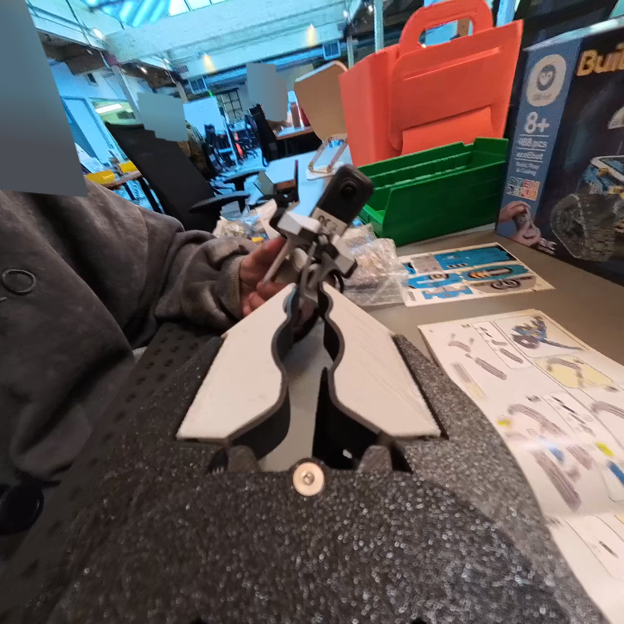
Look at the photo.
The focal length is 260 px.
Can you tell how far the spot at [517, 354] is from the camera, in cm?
It's roughly 24.0 cm from the lens.

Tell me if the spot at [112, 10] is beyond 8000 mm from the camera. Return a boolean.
false

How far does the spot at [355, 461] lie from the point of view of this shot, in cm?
It's 20.2 cm away.

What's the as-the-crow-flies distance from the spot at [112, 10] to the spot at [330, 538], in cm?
Approximately 761.7 cm.

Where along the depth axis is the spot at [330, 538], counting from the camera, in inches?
Its depth is about 1.7 in.

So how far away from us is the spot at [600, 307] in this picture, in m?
I'd estimate 0.273 m.

